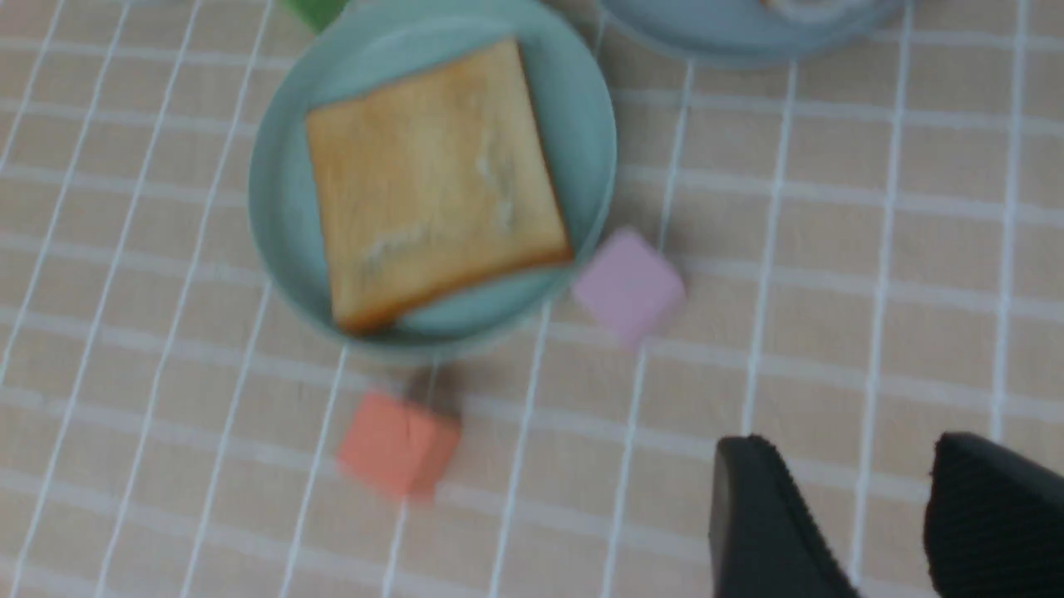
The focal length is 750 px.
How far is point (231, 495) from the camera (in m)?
0.366
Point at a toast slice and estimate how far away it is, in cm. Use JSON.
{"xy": [437, 204], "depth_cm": 35.6}
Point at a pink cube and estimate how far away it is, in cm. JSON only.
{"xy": [629, 285], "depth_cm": 31.7}
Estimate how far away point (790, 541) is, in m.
0.083
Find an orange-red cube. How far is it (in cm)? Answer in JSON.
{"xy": [401, 441], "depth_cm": 31.7}
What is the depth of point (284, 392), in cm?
37.4
